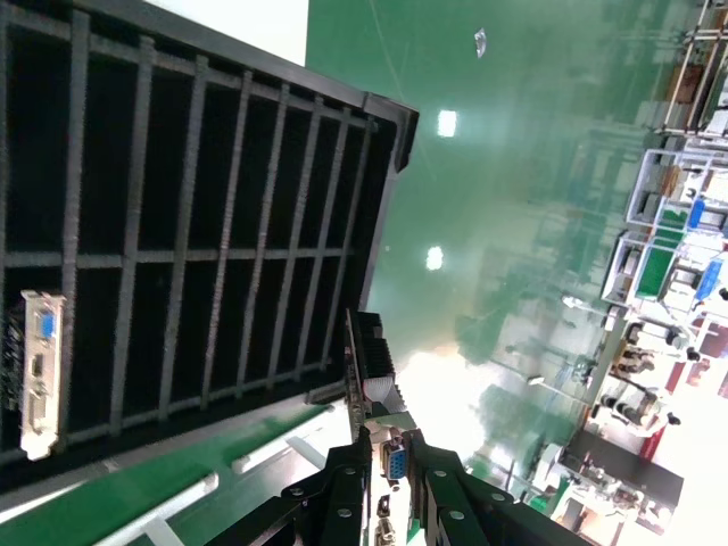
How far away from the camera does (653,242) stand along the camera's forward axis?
19.069 ft

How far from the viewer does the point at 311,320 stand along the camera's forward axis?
0.504 meters

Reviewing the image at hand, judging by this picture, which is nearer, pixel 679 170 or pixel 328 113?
pixel 328 113

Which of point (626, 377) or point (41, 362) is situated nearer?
point (41, 362)

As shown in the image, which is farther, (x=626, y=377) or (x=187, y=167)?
(x=626, y=377)

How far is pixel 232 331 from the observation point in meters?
0.429

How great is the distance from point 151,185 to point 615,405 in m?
4.841

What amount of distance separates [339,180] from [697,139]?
6675 mm

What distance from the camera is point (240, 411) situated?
1.403 feet

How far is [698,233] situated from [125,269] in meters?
6.884

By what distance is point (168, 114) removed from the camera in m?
0.330

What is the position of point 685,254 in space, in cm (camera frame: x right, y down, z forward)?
(413.5, -28.2, 571.6)

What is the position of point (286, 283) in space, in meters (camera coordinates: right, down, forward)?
(-0.079, 0.008, 0.443)

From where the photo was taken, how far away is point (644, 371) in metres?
4.485

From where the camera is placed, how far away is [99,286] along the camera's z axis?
0.330 m

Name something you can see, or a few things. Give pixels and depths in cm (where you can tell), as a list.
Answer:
- black container (206, 228): 37.8 cm
- graphics card (374, 369)

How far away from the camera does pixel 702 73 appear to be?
5.111 metres

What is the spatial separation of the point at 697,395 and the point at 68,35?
7577mm
